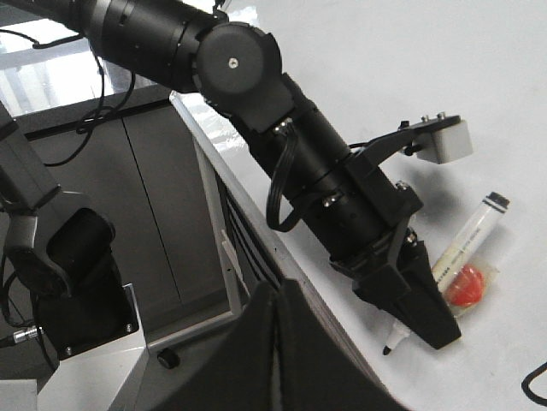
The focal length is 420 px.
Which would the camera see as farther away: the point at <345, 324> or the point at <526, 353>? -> The point at <345, 324>.
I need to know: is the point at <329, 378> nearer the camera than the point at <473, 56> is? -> Yep.
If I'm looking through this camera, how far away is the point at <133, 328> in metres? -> Approximately 0.514 m.
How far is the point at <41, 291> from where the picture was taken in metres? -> Approximately 0.439 m.
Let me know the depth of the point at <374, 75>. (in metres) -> Approximately 0.446 m.
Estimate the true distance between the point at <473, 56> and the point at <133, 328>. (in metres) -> Approximately 0.468 m.
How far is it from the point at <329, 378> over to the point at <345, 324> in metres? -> Approximately 0.317 m.
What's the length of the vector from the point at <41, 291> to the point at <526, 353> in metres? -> Approximately 0.437 m.
